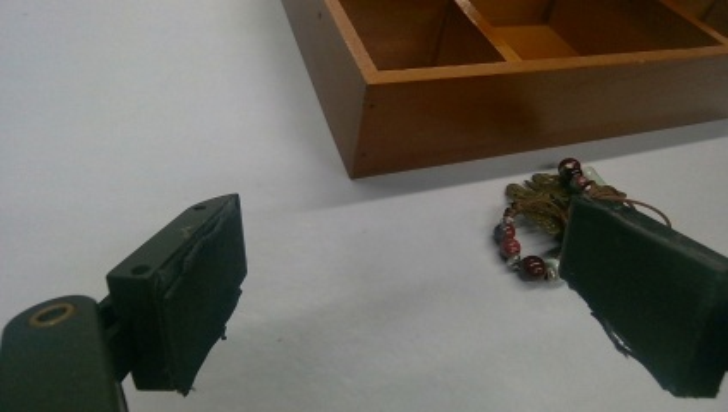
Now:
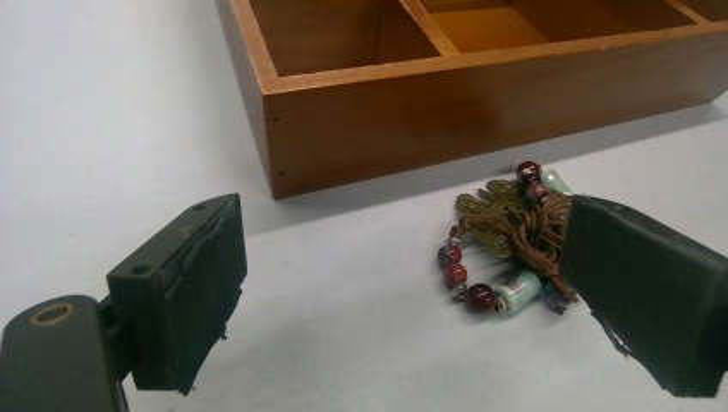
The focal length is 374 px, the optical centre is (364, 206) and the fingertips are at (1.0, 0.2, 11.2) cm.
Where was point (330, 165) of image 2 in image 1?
[403, 151]
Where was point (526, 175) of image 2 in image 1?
[568, 169]
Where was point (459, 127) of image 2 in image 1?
[512, 125]
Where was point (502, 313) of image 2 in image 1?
[551, 281]
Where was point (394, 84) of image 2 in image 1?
[468, 83]
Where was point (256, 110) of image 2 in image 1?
[351, 99]
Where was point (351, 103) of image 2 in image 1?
[432, 96]
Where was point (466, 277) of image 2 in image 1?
[519, 249]
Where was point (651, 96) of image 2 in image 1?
[678, 108]
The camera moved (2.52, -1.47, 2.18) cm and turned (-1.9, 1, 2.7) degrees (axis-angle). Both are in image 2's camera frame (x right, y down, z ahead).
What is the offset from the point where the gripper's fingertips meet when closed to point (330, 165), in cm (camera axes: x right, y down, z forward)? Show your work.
In image 1: (403, 151)
Lens distortion: small
With the camera's turn undone = (403, 151) rotated by (1.9, -1, -2.7) degrees = (394, 137)
Shift in x = 394 - 330 = 64 px
Pixels from centre = 394 - 364 = 30 px
Depth = (focal length × move right - pixels from centre × move ahead) / shift = (374 × 2.52 - 30 × 2.18) / 64 = (942.48 - 65.4) / 64 = 877.08 / 64 = 13.7 cm
Right of the camera = (x - centre x) × depth / focal length = (330 - 364) × 13.7 / 374 = -1.2 cm
Down from the camera = (y - centre y) × depth / focal length = (165 - 206) × 13.7 / 374 = -1.5 cm
From the fingertips = (right, down, depth) - fingertips = (-1.2, -1.5, 13.7) - (1.0, 0.2, 11.2) = (-2.2, -1.7, 2.5) cm
If I closed now, would that point be between the fingertips? no
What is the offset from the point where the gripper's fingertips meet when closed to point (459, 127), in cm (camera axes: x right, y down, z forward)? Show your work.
In image 1: (512, 125)
Lens distortion: small
With the camera's turn undone = (512, 125) rotated by (1.9, -1, -2.7) degrees = (501, 106)
Shift in x = 501 - 459 = 42 px
Pixels from centre = 501 - 364 = 137 px
Depth = (focal length × move right - pixels from centre × move ahead) / shift = (374 × 2.52 - 137 × 2.18) / 42 = (942.48 - 298.66) / 42 = 643.82 / 42 = 15.3 cm
Right of the camera = (x - centre x) × depth / focal length = (459 - 364) × 15.3 / 374 = 3.9 cm
Down from the camera = (y - centre y) × depth / focal length = (127 - 206) × 15.3 / 374 = -3.2 cm
From the fingertips = (right, down, depth) - fingertips = (3.9, -3.2, 15.3) - (1.0, 0.2, 11.2) = (2.9, -3.4, 4.1) cm
If I closed now, would that point be between the fingertips? no
